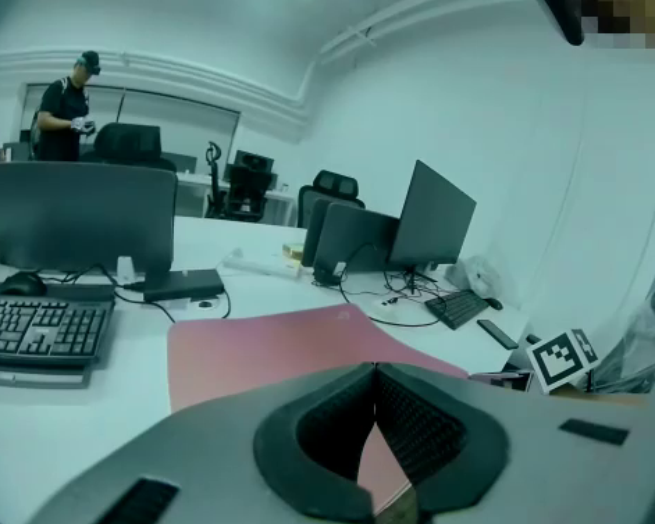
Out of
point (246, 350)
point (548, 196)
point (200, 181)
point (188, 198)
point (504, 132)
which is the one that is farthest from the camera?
point (188, 198)

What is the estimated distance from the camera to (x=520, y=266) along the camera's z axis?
0.872 m

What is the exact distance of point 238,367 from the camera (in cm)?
32.4

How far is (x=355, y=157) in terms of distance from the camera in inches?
83.03

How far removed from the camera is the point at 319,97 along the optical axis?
2.851 metres

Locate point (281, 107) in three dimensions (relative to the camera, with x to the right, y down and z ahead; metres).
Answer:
(-0.740, -2.187, 2.648)

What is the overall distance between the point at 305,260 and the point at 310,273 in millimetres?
49

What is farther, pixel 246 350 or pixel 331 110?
pixel 331 110

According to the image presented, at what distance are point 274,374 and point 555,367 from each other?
1.326ft

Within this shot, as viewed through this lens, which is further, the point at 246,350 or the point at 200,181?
the point at 200,181

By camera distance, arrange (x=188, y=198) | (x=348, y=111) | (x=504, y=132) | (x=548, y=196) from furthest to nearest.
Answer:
(x=188, y=198) > (x=348, y=111) > (x=504, y=132) > (x=548, y=196)

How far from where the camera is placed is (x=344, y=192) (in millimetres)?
1610

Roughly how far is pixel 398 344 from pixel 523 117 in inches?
60.29

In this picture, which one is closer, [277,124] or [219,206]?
[219,206]

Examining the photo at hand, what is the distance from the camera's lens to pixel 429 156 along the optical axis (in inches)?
54.38

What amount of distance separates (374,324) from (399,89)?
221.0 centimetres

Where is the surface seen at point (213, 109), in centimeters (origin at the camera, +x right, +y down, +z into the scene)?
(-174.4, -216.6, 256.6)

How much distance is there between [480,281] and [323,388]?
1101mm

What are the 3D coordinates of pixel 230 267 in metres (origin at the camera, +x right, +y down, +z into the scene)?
(-0.295, 0.017, 0.629)

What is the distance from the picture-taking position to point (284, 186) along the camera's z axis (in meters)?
3.445

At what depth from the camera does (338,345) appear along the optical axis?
1.403 feet

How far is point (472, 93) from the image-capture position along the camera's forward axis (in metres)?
1.041

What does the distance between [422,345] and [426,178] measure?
0.531 m
